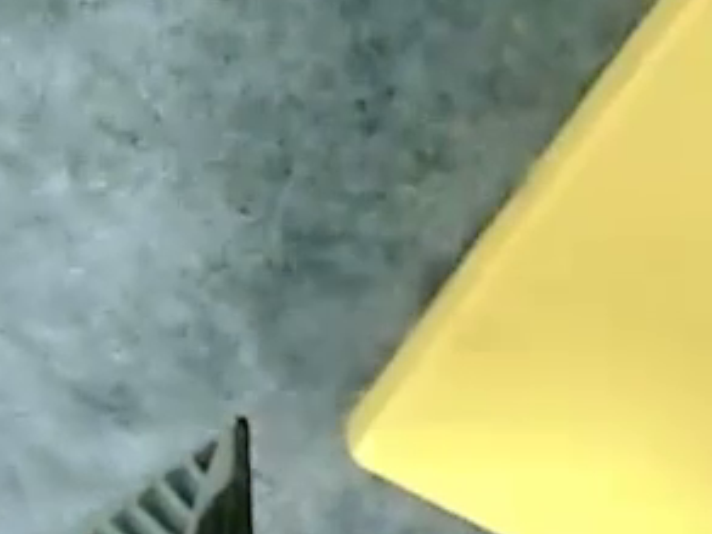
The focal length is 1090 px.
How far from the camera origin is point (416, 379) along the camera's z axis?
123 millimetres

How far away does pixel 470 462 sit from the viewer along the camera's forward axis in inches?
5.03

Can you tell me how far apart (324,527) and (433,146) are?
0.052 meters

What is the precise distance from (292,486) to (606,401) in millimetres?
40

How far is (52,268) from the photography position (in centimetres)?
12.3

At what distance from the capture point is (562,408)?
0.410ft

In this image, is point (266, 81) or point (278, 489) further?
point (278, 489)

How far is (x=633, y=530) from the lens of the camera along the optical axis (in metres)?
0.133

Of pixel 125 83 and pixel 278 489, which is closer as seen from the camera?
pixel 125 83

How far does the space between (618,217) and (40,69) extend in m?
0.062

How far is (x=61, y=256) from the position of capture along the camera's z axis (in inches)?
4.83

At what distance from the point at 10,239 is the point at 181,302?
0.065 feet

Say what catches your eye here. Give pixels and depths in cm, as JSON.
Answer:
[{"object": "yellow triangle", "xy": [630, 338], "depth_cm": 12.1}]

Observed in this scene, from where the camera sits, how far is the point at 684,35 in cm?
10.7

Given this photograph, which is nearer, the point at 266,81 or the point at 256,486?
the point at 266,81

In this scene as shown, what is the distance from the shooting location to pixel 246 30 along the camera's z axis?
113 mm

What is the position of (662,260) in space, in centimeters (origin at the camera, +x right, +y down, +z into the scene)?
(3.3, -0.1, 11.7)

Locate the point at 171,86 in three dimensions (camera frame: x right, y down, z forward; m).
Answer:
(-0.019, -0.019, 0.115)
